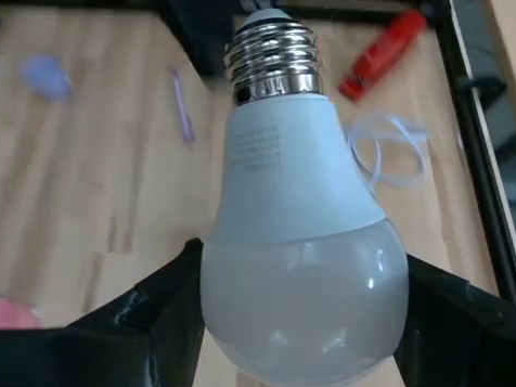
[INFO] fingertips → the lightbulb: 1.3 in
